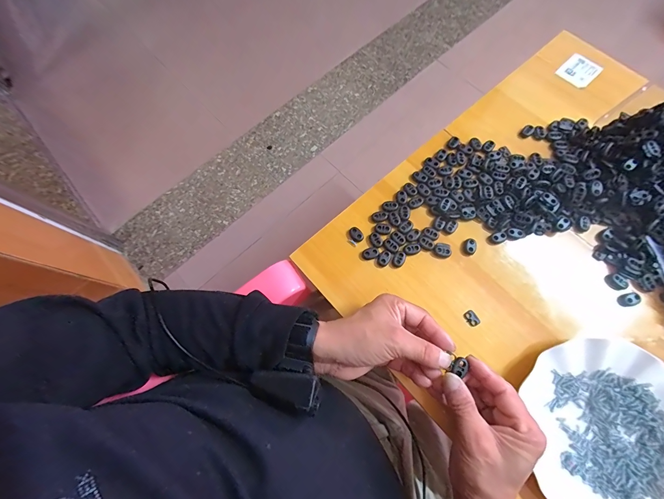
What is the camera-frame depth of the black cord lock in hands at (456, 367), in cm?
29.9
